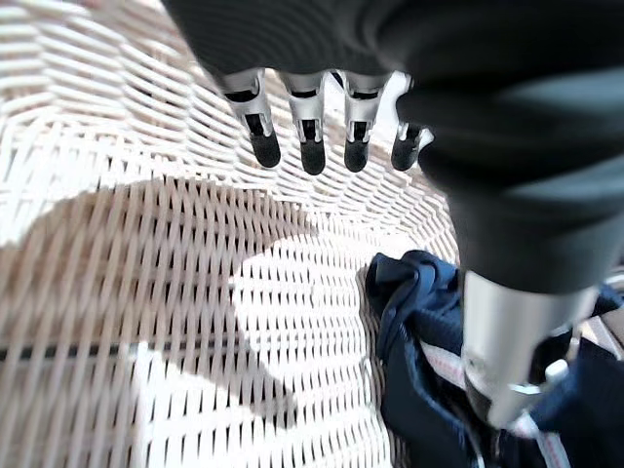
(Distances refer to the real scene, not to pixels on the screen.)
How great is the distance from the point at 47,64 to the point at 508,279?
0.154 m

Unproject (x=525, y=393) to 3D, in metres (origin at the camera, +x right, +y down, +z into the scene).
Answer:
(0.055, 0.038, 0.080)

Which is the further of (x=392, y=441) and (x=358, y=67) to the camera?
(x=392, y=441)

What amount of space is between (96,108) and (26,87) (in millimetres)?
21

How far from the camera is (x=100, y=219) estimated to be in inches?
4.46

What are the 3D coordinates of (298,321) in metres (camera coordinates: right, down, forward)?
(-0.010, 0.037, 0.157)

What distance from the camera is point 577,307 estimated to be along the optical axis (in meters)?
0.062

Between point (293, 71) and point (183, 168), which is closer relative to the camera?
point (293, 71)

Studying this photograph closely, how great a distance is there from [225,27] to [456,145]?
5.4cm

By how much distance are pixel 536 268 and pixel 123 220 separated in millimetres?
134

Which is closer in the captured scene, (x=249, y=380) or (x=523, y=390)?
(x=523, y=390)

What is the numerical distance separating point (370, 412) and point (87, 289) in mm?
143

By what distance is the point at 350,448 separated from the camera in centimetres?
14.6

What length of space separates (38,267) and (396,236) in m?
0.227

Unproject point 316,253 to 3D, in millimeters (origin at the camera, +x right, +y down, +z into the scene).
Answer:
(-1, 1, 187)

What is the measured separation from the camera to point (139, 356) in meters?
0.104

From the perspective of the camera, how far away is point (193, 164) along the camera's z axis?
152 mm

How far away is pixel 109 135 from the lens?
4.99 inches

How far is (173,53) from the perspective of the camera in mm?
116

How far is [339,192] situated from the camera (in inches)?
8.00

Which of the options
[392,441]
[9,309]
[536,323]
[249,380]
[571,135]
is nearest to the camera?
[571,135]

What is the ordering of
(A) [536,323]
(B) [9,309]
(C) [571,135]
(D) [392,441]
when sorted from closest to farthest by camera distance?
(C) [571,135], (A) [536,323], (B) [9,309], (D) [392,441]

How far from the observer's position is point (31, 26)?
3.66 inches
